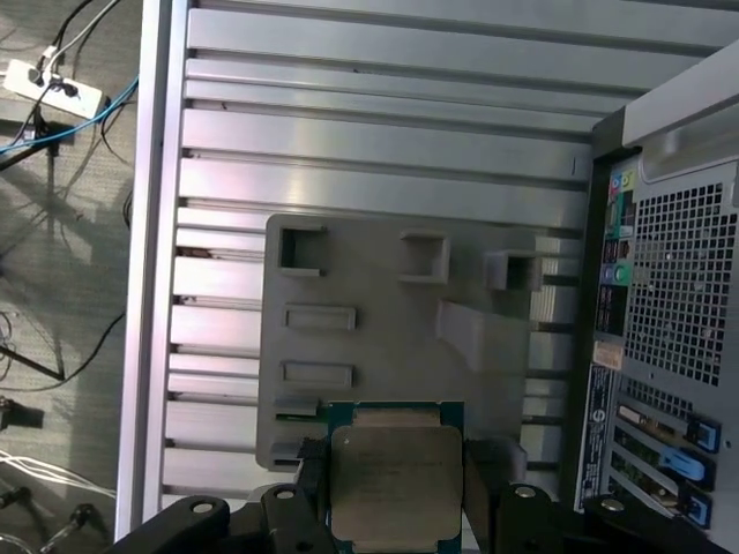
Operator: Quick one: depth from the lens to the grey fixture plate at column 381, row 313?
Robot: approx. 36.9 cm
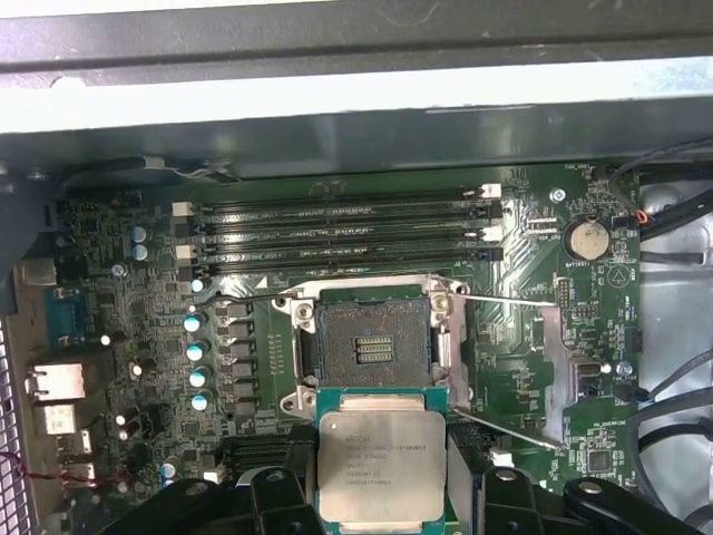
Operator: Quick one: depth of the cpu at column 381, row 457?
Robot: approx. 14.3 cm
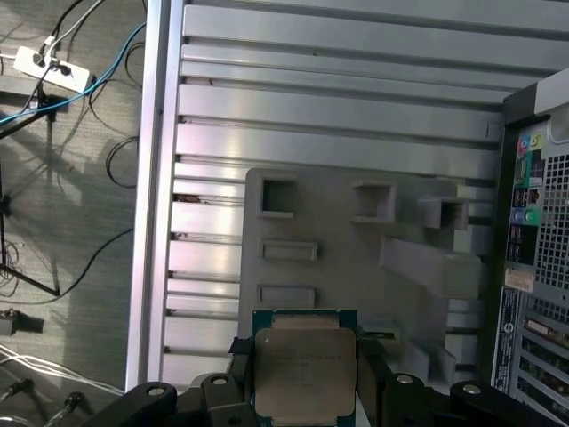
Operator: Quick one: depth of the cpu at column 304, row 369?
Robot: approx. 14.1 cm
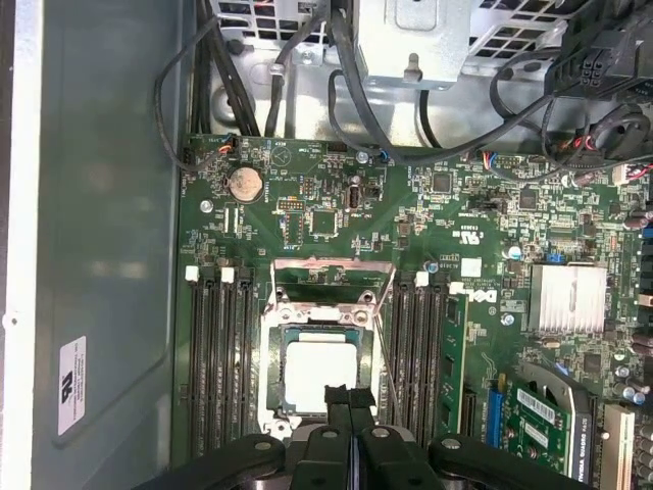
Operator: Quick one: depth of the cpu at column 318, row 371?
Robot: approx. 25.1 cm
